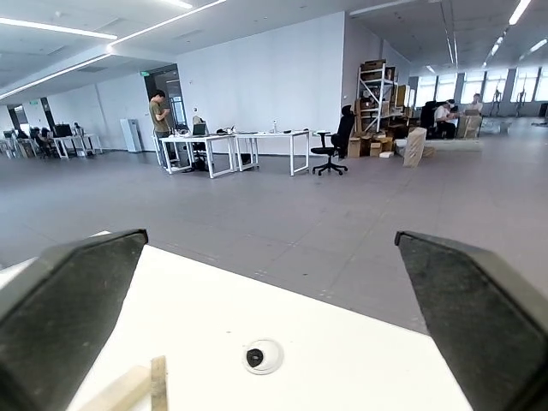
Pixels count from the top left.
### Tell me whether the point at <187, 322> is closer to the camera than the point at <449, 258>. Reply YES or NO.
NO

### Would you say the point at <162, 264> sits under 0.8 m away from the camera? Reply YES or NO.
YES

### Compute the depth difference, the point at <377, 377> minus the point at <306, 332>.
-0.065 m

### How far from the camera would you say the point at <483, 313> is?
0.059 m

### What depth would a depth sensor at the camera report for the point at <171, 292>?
0.474 m

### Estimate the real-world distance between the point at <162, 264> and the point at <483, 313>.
0.594 m

